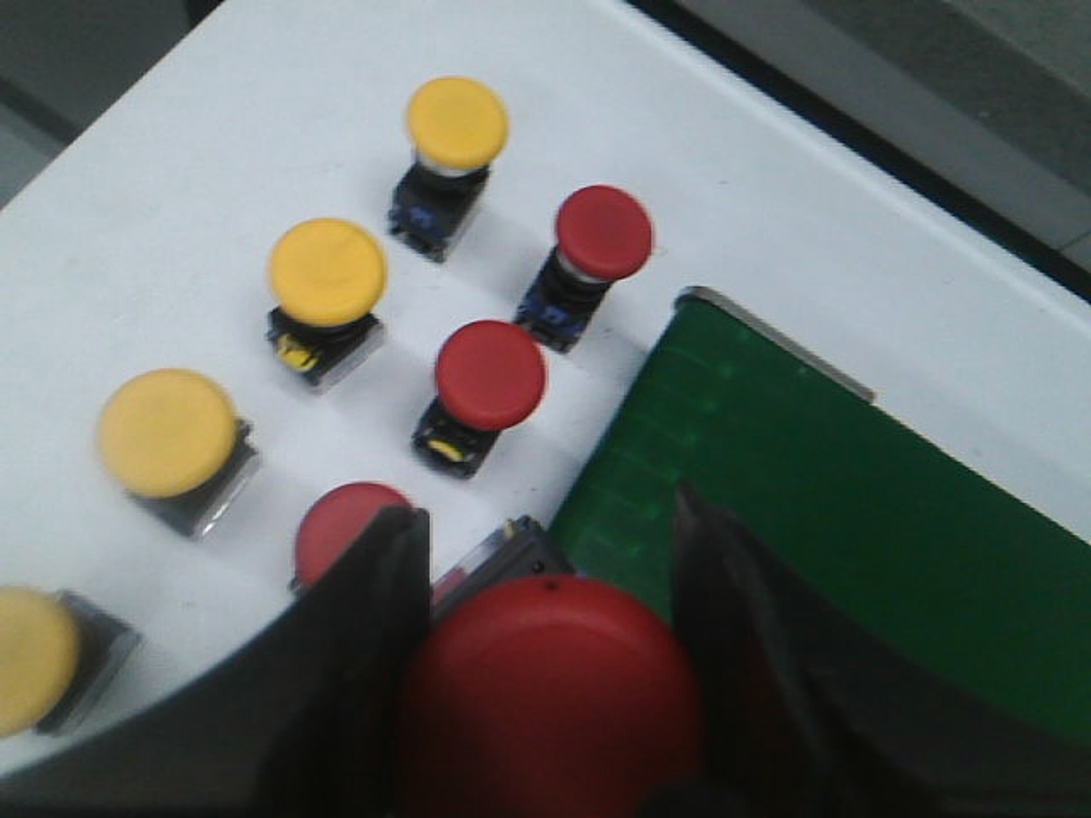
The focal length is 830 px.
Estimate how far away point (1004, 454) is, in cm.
40.4
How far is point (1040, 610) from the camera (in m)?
0.30
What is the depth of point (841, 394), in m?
0.31
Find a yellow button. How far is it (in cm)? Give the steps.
Pixel: (167, 433)
Edges: (139, 376), (195, 487)
Size in pixels = √((195 - 139)² + (487 - 376)²) = 124 px
True size ≈ 3.8 cm
Depth = focal length × true size / size in pixels = 830 × 3.8 / 124 = 25.4 cm
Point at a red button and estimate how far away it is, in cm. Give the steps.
Pixel: (490, 365)
Edges: (435, 375), (544, 375)
Size in pixels = 544 - 435 = 109 px
True size ≈ 3.6 cm
Depth = focal length × true size / size in pixels = 830 × 3.6 / 109 = 27.4 cm
